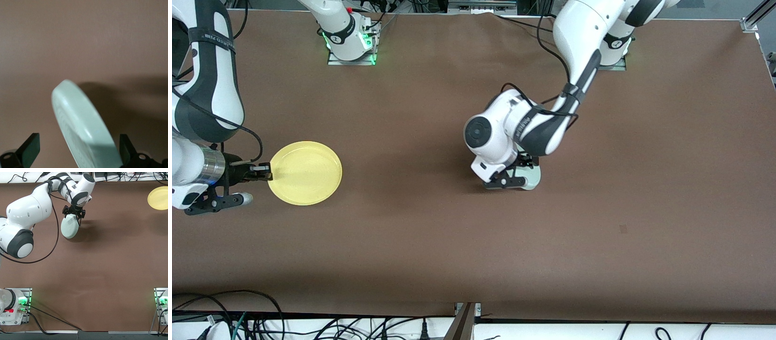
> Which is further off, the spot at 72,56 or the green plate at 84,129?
the spot at 72,56
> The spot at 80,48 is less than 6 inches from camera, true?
no
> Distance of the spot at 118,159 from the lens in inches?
5.0 inches
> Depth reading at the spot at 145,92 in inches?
8.4 inches
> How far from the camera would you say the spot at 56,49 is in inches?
10.2 inches
